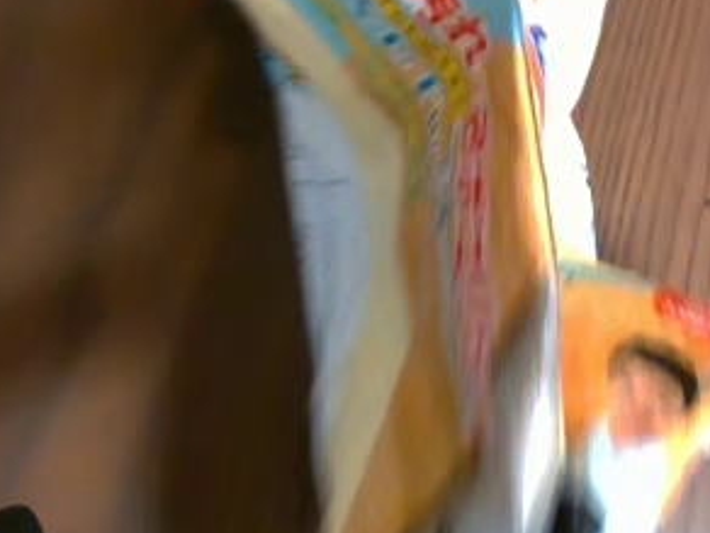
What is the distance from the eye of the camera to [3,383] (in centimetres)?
13.6

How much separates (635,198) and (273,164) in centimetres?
9.6

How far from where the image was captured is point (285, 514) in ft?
0.496

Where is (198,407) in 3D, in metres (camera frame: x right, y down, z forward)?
(-0.028, 0.026, 0.148)

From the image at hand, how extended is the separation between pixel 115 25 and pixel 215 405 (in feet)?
0.236

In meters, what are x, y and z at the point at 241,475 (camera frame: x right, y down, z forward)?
(-0.021, 0.039, 0.149)

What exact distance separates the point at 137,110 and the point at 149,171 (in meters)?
0.011

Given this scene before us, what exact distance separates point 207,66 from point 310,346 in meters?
0.057

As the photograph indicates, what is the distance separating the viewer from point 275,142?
0.523 feet

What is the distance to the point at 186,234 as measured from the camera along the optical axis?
0.150 metres

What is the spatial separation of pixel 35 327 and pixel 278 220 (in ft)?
0.155

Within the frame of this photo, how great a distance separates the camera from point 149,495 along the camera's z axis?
143 millimetres

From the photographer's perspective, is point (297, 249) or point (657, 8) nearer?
point (297, 249)

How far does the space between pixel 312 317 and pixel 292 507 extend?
37mm

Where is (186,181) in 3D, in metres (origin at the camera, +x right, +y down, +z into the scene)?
(-0.031, -0.016, 0.152)

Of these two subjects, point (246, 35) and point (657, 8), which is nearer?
point (246, 35)

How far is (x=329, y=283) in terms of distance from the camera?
0.156 metres

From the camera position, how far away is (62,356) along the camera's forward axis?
0.459 feet

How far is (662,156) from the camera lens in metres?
0.202

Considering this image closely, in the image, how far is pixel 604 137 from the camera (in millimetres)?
196
